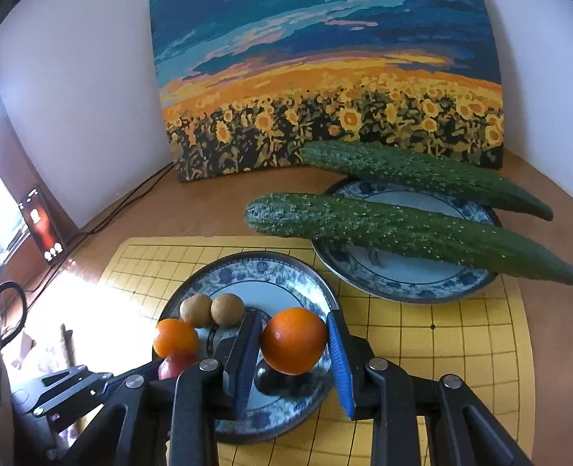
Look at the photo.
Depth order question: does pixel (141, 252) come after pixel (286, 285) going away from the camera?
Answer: Yes.
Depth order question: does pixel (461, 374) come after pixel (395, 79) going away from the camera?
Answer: No.
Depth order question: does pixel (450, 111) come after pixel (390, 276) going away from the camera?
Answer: Yes.
